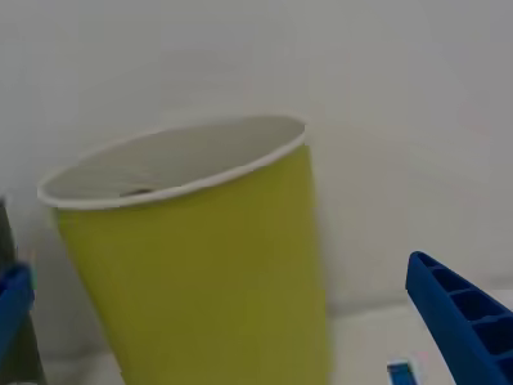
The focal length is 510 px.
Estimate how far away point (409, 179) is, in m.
0.489
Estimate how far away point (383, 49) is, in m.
0.459
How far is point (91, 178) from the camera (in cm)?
43.8
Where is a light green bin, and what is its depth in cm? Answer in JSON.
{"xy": [210, 307], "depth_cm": 31.1}
